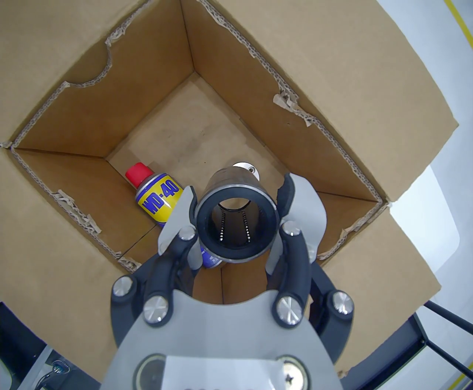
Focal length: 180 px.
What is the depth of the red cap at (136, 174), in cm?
25.0
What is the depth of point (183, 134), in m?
0.306
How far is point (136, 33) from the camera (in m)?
0.165
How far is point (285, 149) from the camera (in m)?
0.260
